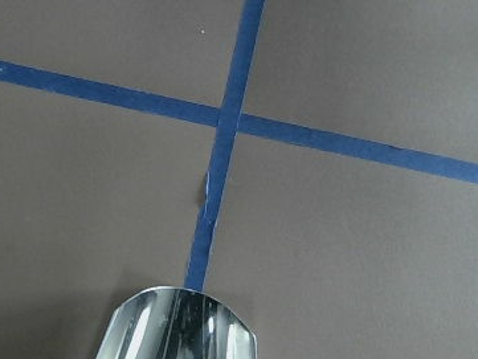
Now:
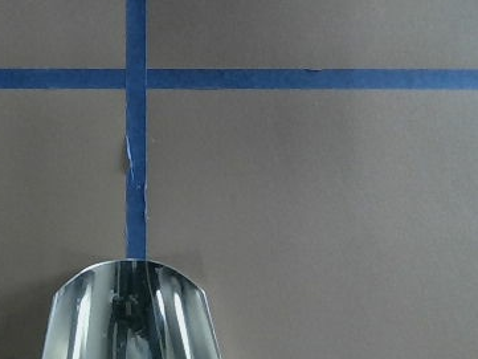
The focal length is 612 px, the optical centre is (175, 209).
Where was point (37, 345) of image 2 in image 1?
[81, 351]
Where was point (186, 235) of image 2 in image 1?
[244, 277]
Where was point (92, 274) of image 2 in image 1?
[153, 296]
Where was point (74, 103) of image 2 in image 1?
[166, 131]
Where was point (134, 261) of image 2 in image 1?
[193, 292]
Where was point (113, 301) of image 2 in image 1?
[163, 325]
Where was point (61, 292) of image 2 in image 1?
[122, 306]
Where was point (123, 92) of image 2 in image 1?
[214, 130]
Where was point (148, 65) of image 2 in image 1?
[243, 110]
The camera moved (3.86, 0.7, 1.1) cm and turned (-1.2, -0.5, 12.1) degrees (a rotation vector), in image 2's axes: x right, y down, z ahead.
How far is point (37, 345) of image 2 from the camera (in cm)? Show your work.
Match in image 1: (81, 351)
Lens distortion: small
With the camera's turn undone = (81, 351) rotated by (1.2, 0.5, -12.1) degrees = (117, 353)
Disparity in x = 117 − 37 = 80 px
Pixels from centre = 117 − 175 = -58 px
Depth = (focal length × move right − pixels from centre × move ahead) / disparity = (612 × 3.86 − (-58) × 1.1) / 80 = (2362.32 − (-63.8)) / 80 = 2426.12 / 80 = 30.3 cm
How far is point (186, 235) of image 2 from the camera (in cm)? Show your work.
Match in image 1: (244, 277)
Lens distortion: small
With the camera's turn undone = (244, 277) rotated by (1.2, 0.5, -12.1) degrees = (261, 248)
Disparity in x = 261 − 186 = 75 px
Pixels from centre = 261 − 175 = 86 px
Depth = (focal length × move right − pixels from centre × move ahead) / disparity = (612 × 3.86 − 86 × 1.1) / 75 = (2362.32 − 94.6) / 75 = 2267.72 / 75 = 30.2 cm
